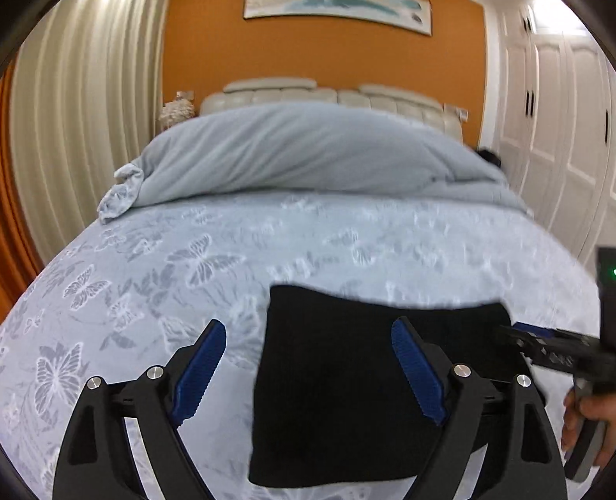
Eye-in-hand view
### Would you say the cream headboard at (x=328, y=94) or the grey duvet at (x=308, y=152) is farther from the camera? Answer in a sentence.
Between the cream headboard at (x=328, y=94) and the grey duvet at (x=308, y=152), the more distant from the lens is the cream headboard.

### does the camera sit more than 10 cm from the black pants at (x=347, y=386)
(Y/N)
Y.

### What depth would a depth sensor at the camera report for the point at (x=146, y=295) in cm? Answer in a sentence.
In camera coordinates, the point at (x=146, y=295) has a depth of 31.8 cm.

### Looking at this photo, would you say the point at (x=196, y=162) is nearer to the camera than the butterfly-print bedspread at (x=191, y=269)? (Y/N)
N.

### the depth at the point at (x=377, y=99) in cm? Answer in a sentence.
From the viewpoint of this photo, the point at (x=377, y=99) is 132.2 cm away.

### How far does the point at (x=377, y=99) sit from the grey duvet at (x=308, y=152) in cm? Answer in a sentence.
The point at (x=377, y=99) lies at a distance from the grey duvet at (x=308, y=152) of about 111.6 cm.

### So how far away from us is the point at (x=471, y=105) in this picture in cm? Tell me briefly.
The camera depth at the point at (x=471, y=105) is 142.5 cm.

### distance from camera to the point at (x=106, y=212) in cm? Tell me briefly.
The point at (x=106, y=212) sits 52.4 cm from the camera.

